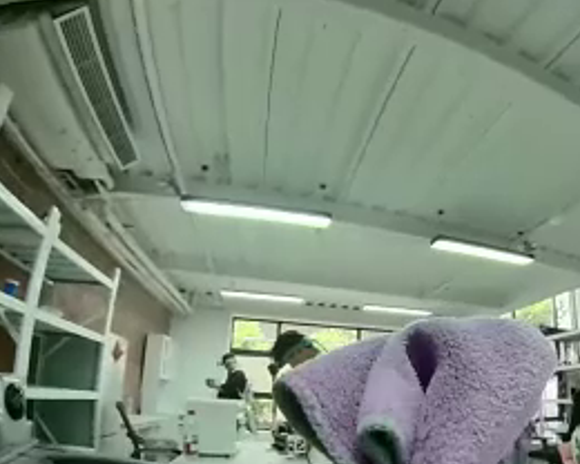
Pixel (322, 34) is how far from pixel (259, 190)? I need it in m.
About 1.81 meters.
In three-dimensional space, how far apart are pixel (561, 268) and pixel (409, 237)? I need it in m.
It comes to 2.18 meters.
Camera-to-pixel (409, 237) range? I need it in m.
3.62 meters, roughly.
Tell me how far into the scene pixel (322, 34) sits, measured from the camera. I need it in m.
Estimated at 2.05 meters.
